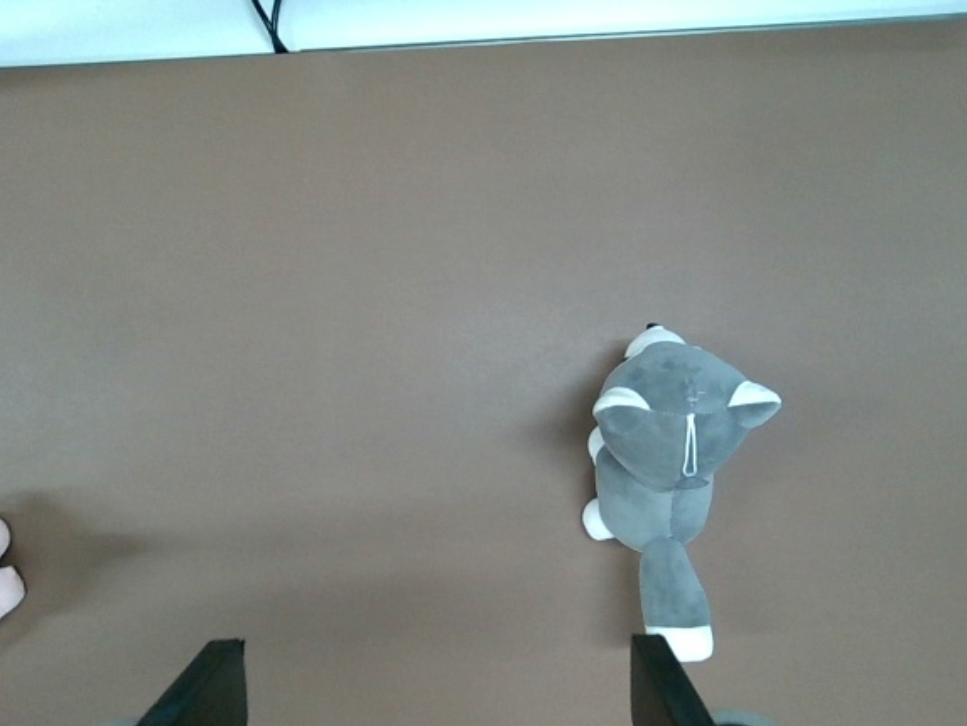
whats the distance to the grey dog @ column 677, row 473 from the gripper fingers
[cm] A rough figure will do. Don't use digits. Thirty-eight centimetres.
